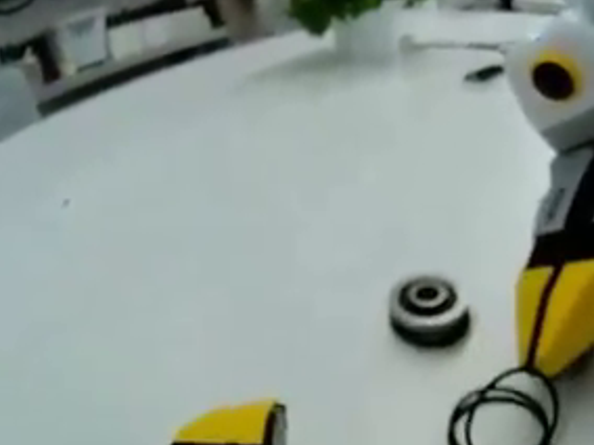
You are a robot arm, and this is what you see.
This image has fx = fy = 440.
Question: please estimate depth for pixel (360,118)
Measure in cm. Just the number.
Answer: 53.8

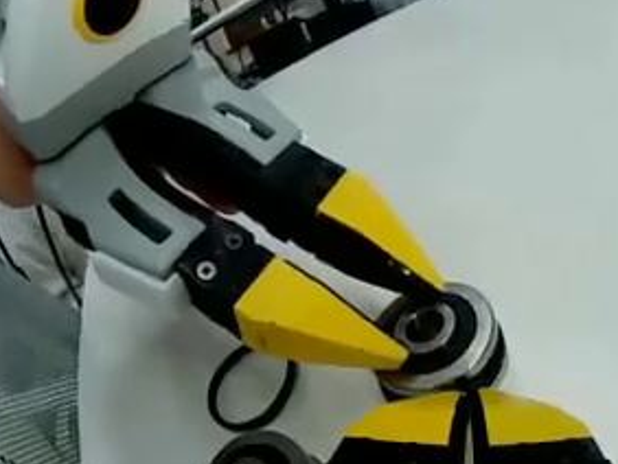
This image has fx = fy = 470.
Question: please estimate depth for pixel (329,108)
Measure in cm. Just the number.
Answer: 40.4

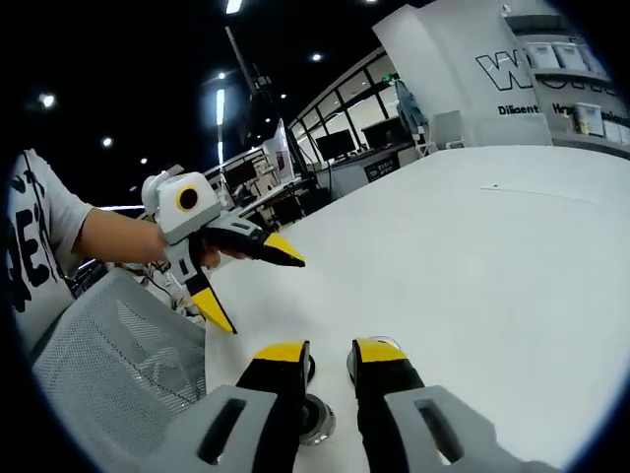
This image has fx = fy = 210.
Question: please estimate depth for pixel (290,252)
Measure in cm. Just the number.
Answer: 20.9

